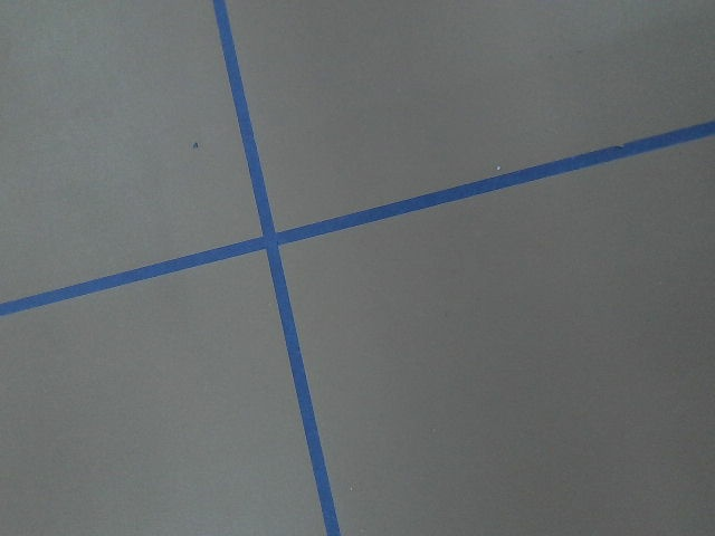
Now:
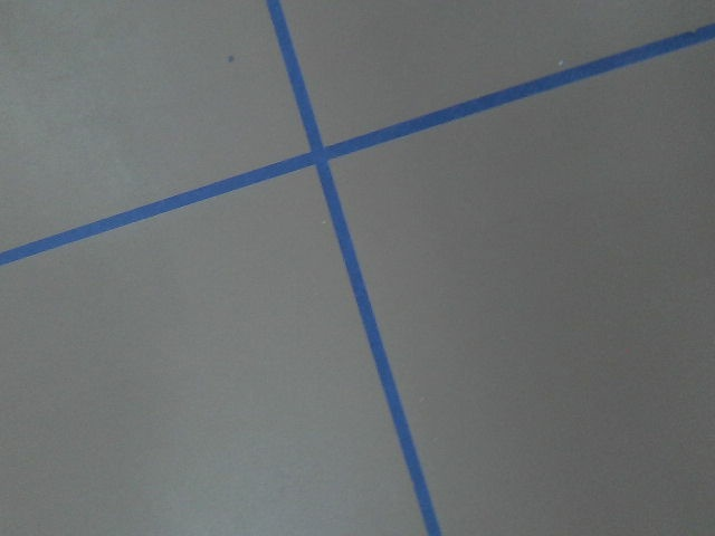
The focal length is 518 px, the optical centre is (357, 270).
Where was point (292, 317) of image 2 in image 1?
[233, 395]
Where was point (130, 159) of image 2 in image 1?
[93, 231]
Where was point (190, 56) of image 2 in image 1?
[158, 141]
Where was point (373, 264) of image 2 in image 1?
[315, 347]
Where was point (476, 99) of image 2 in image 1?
[419, 197]
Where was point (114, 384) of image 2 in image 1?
[55, 451]
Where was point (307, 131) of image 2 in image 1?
[261, 216]
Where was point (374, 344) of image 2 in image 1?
[311, 427]
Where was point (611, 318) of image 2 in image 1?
[542, 416]
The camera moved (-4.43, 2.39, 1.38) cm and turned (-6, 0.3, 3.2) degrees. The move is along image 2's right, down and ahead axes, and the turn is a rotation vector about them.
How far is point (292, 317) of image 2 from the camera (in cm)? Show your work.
Same point in image 1: (233, 395)
Lens distortion: small
Corrected for the turn = (233, 395) rotated by (6, -0.3, -3.2) degrees = (238, 346)
Shift in x = 238 - 292 = -54 px
Pixels from centre = 238 - 357 = -119 px
Depth = (focal length × move right - pixels from centre × move ahead) / shift = (518 × (-4.43) - (-119) × 1.38) / (-54) = (-2294.74 - (-164.22)) / (-54) = -2130.52 / (-54) = 39.5 cm
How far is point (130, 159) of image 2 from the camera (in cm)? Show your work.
Same point in image 1: (93, 231)
Lens distortion: small
Corrected for the turn = (93, 231) rotated by (6, -0.3, -3.2) degrees = (83, 191)
Shift in x = 83 - 130 = -47 px
Pixels from centre = 83 - 357 = -274 px
Depth = (focal length × move right - pixels from centre × move ahead) / shift = (518 × (-4.43) - (-274) × 1.38) / (-47) = (-2294.74 - (-378.12)) / (-47) = -1916.62 / (-47) = 40.8 cm
